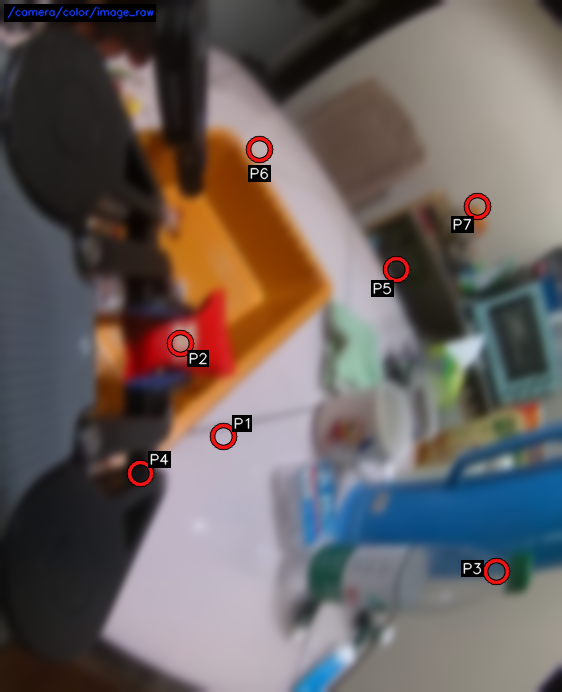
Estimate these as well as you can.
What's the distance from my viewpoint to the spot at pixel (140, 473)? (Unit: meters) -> 0.082 m
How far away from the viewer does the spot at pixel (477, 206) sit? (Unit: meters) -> 1.029 m
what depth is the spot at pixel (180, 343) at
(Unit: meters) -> 0.131 m
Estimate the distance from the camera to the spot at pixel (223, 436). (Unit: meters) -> 0.272 m
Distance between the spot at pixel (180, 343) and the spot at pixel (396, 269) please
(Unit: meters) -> 1.385 m
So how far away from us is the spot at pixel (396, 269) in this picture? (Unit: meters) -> 1.321 m
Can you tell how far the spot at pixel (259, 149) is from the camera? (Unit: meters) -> 0.450 m
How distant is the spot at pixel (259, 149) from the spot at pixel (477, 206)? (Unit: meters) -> 1.096 m
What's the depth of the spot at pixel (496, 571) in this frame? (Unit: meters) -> 0.142 m
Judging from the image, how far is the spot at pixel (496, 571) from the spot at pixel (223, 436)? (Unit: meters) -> 0.255 m
